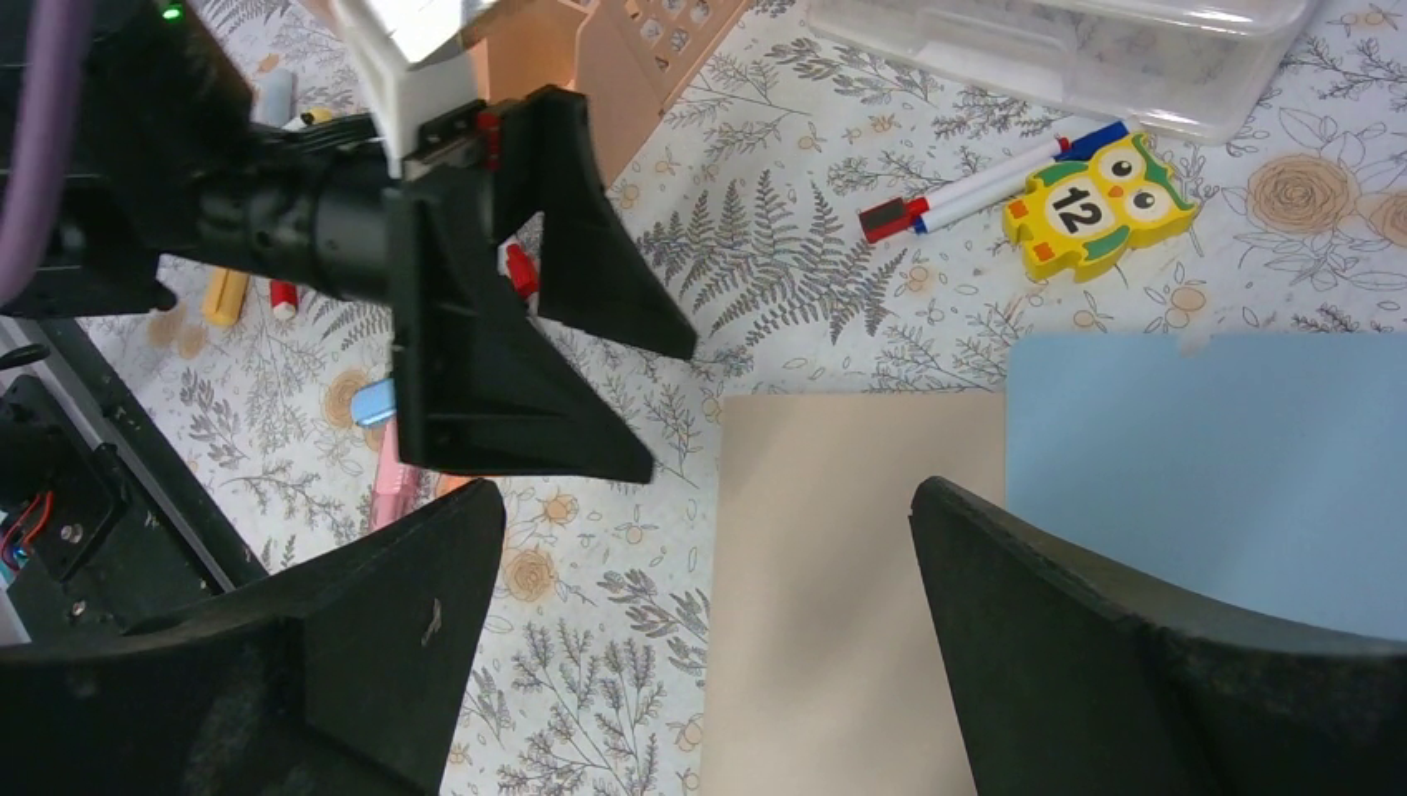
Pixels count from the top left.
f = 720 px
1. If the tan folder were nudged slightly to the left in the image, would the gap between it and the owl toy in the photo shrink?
no
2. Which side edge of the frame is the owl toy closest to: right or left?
right
